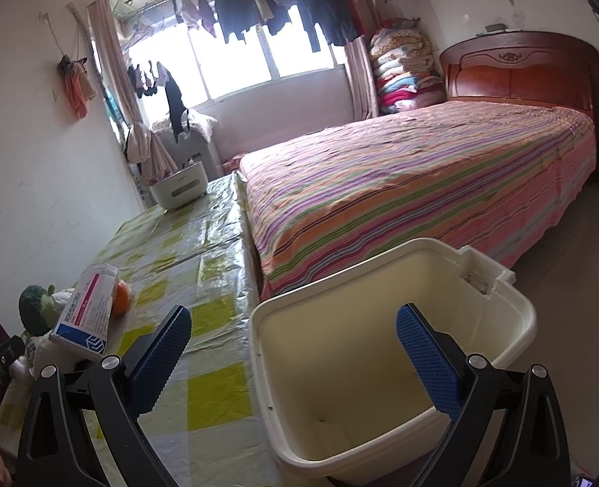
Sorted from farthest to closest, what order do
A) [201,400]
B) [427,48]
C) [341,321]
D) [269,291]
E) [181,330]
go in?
1. [427,48]
2. [269,291]
3. [341,321]
4. [201,400]
5. [181,330]

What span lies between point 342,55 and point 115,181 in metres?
2.715

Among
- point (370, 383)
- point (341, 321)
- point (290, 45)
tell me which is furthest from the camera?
point (290, 45)

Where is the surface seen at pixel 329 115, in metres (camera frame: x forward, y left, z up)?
(2.679, -0.357, 1.457)

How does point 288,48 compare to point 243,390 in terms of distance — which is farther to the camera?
point 288,48

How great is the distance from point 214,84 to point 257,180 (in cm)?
219.4

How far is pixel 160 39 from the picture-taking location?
171.5 cm

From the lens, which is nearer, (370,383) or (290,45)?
(370,383)

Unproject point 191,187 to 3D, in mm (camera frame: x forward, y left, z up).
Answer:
(810, 367, 191)

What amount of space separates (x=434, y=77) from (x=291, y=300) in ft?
8.888

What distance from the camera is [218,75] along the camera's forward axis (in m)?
2.221

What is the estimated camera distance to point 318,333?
256 mm

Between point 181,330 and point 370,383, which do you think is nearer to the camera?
point 181,330

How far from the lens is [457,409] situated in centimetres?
5.3

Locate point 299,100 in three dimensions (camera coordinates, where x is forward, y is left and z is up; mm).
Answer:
(2546, -9, 1586)

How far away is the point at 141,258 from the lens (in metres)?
0.501

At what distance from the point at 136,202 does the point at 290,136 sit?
181.4cm

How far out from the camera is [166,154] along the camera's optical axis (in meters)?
1.709

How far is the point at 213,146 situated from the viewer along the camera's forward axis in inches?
86.79

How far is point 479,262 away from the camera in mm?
200

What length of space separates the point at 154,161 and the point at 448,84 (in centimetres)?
263.3

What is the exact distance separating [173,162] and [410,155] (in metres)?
1.809

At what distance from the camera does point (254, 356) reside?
184mm
